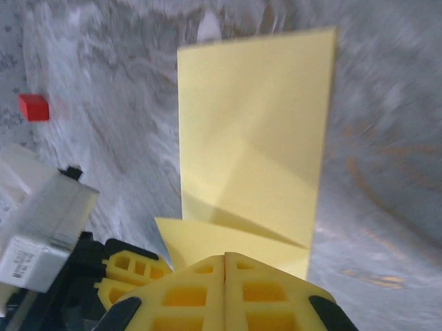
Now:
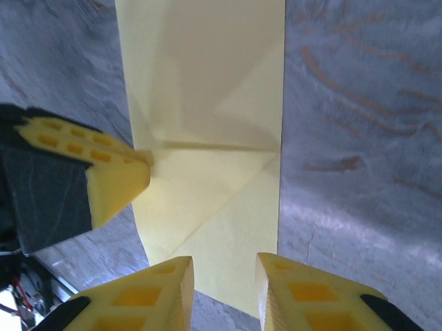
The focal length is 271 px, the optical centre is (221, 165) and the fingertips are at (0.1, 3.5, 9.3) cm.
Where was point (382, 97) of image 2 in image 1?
[429, 227]
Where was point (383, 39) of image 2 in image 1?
[435, 172]
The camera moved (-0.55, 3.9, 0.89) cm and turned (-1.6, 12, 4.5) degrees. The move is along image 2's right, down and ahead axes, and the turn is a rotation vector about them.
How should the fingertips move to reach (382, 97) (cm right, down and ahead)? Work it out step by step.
Match in image 1: (429, 227)
Lens distortion: small
With the camera's turn undone = (429, 227) rotated by (1.6, -12, -4.5) degrees = (353, 200)
Parallax in y = 200 - 97 = 103 px
Pixels from centre = 200 - 165 = 35 px
Depth = (focal length * move down - pixels from centre * move ahead) / parallax = (271 * 3.9 - 35 * 0.89) / 103 = (1056.9 - 31.15) / 103 = 1025.75 / 103 = 10.0 cm
Right of the camera = (x - centre x) * depth / focal length = (382 - 221) * 10.0 / 271 = 5.9 cm
Down from the camera = (y - centre y) * depth / focal length = (97 - 165) * 10.0 / 271 = -2.5 cm
From the fingertips = (right, down, depth) - fingertips = (5.9, -2.5, 10.0) - (0.1, 3.5, 9.3) = (5.8, -6.0, 0.7) cm
Between the fingers? no
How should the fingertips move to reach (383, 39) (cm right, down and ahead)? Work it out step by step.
Match in image 1: (435, 172)
Lens distortion: small
With the camera's turn undone = (435, 172) rotated by (1.6, -12, -4.5) degrees = (355, 151)
Parallax in y = 151 - 39 = 112 px
Pixels from centre = 151 - 165 = -14 px
Depth = (focal length * move down - pixels from centre * move ahead) / parallax = (271 * 3.9 - (-14) * 0.89) / 112 = (1056.9 - (-12.46)) / 112 = 1069.36 / 112 = 9.5 cm
Right of the camera = (x - centre x) * depth / focal length = (383 - 221) * 9.5 / 271 = 5.7 cm
Down from the camera = (y - centre y) * depth / focal length = (39 - 165) * 9.5 / 271 = -4.4 cm
From the fingertips = (right, down, depth) - fingertips = (5.7, -4.4, 9.5) - (0.1, 3.5, 9.3) = (5.6, -7.9, 0.2) cm
Between the fingers? no
